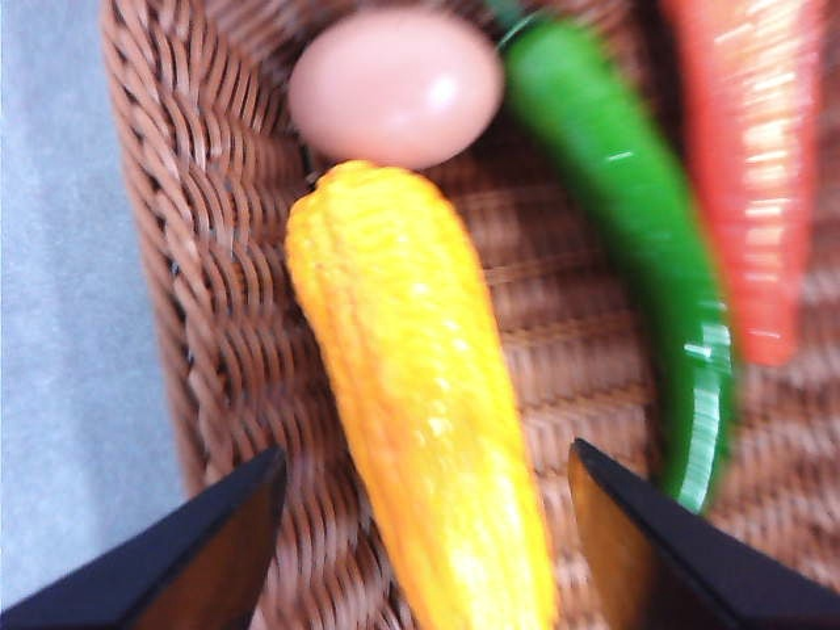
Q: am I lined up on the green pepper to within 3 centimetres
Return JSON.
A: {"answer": false}
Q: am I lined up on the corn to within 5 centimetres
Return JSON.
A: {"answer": true}
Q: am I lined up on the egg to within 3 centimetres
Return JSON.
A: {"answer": false}
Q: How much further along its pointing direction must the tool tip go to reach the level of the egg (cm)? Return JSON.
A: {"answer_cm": 6.6}
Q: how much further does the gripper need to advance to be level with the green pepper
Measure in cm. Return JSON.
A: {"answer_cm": 6.1}
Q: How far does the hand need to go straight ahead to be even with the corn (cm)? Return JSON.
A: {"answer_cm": 0.9}
